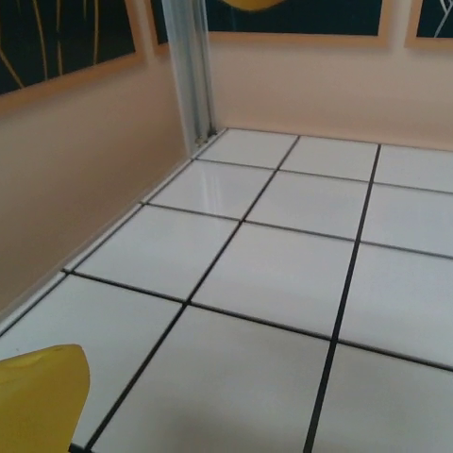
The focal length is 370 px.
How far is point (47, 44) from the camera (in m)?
0.311
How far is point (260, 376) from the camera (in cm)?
20.4
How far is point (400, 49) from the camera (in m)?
0.424
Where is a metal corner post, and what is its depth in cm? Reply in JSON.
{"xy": [194, 66], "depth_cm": 49.0}
